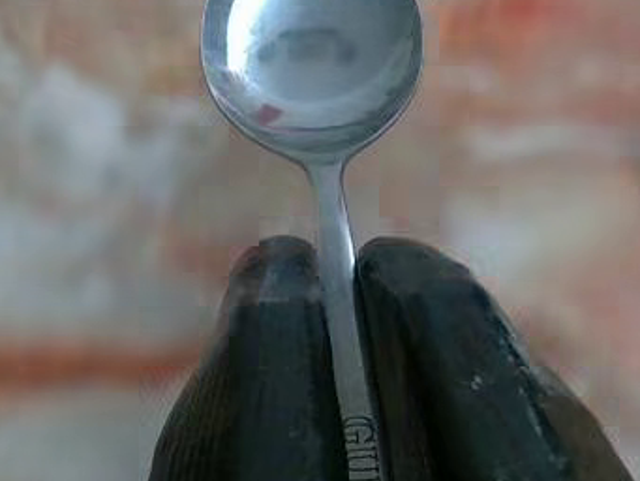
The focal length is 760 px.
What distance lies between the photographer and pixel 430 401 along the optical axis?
0.227 ft

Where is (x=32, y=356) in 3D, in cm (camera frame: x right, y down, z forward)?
(-5.8, 2.3, 14.8)

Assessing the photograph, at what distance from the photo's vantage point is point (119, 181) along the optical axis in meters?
0.186

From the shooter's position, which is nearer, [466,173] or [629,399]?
[629,399]

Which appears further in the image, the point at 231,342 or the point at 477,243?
the point at 477,243

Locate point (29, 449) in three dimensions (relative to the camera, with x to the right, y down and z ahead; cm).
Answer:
(-5.2, 3.7, 13.3)

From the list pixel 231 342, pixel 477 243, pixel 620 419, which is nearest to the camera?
pixel 231 342

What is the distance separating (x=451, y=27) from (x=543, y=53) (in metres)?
0.029

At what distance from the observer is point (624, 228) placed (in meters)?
0.163

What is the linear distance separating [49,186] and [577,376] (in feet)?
0.422

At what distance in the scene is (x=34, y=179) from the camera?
18.9 centimetres

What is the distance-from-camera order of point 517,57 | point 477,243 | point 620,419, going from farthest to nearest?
point 517,57 > point 477,243 > point 620,419

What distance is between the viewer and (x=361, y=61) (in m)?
0.125

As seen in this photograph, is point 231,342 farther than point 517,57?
No

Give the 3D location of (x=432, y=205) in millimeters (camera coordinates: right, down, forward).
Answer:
(24, -8, 170)

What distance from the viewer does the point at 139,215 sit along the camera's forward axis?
176 mm

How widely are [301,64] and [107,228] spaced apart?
0.072 metres

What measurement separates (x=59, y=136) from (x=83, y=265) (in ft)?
0.177

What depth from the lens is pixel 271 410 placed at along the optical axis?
6.6 centimetres

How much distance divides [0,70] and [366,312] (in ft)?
0.629

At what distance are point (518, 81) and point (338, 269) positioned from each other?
12.0 cm

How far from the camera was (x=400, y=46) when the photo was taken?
0.127 meters

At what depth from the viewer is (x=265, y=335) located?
0.233 ft
